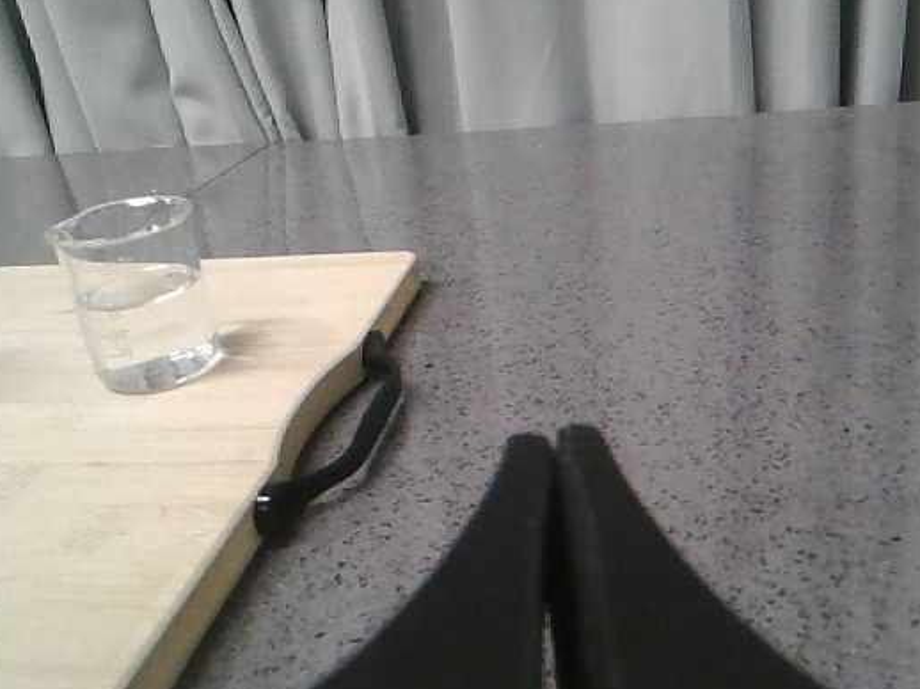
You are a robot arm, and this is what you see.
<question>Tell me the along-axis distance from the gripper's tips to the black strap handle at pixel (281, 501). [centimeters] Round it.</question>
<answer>11 cm</answer>
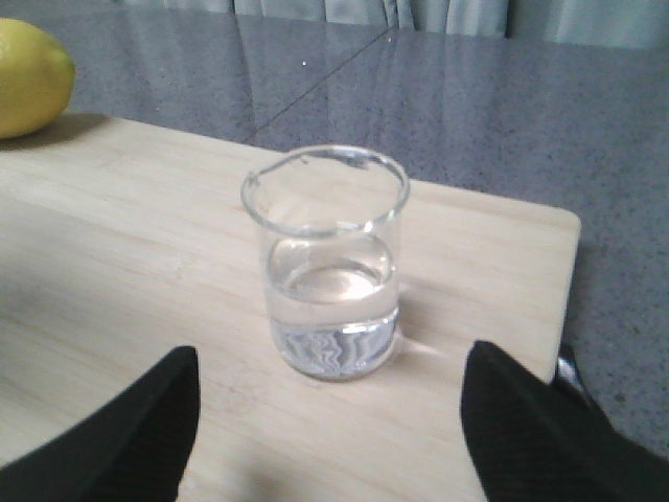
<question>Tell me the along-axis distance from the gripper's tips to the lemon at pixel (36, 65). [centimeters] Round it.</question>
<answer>21 cm</answer>
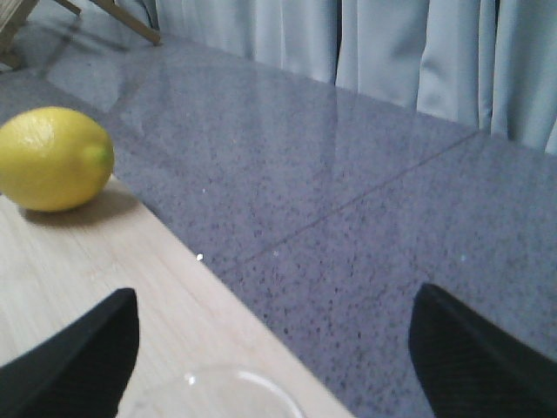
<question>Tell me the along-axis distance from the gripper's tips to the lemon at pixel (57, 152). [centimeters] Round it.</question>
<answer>15 cm</answer>
